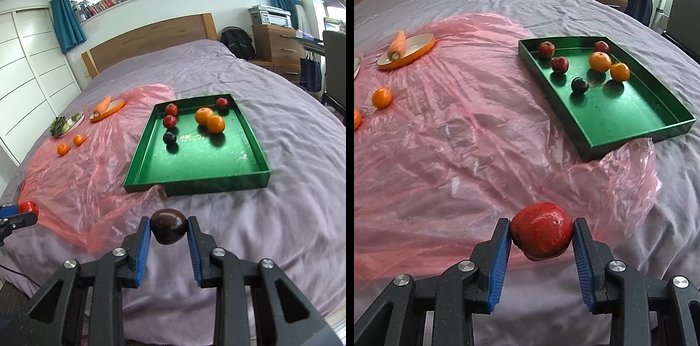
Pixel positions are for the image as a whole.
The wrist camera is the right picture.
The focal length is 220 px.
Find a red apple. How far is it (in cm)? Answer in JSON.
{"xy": [541, 234], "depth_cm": 10.1}
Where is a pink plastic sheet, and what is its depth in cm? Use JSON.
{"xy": [432, 148], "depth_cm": 26.4}
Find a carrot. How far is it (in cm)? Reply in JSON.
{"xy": [398, 45], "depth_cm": 38.9}
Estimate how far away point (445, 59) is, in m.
0.382
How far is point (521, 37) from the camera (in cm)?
45.0
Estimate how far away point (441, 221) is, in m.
0.214
